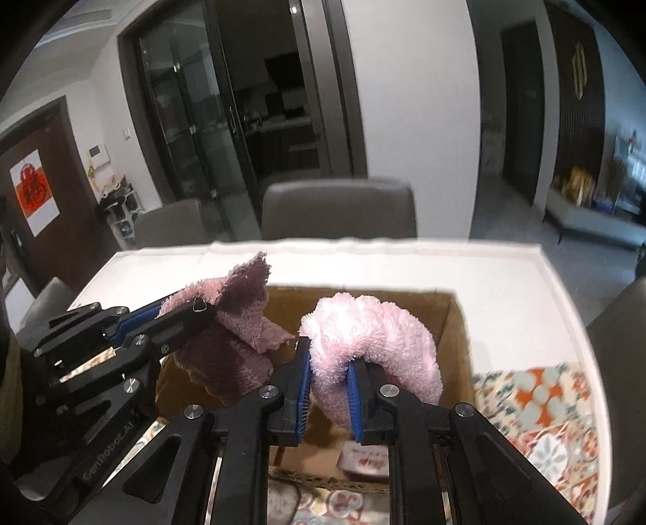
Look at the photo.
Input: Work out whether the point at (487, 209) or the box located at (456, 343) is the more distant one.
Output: The point at (487, 209)
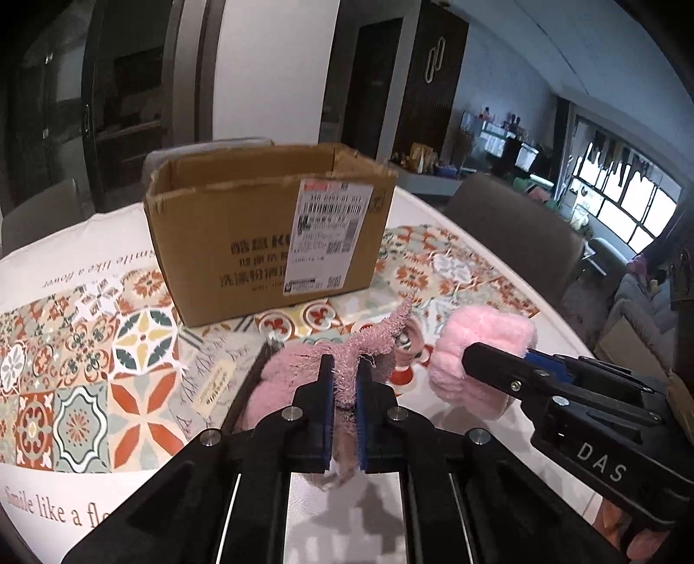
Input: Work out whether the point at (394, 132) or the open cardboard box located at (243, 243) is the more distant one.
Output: The point at (394, 132)
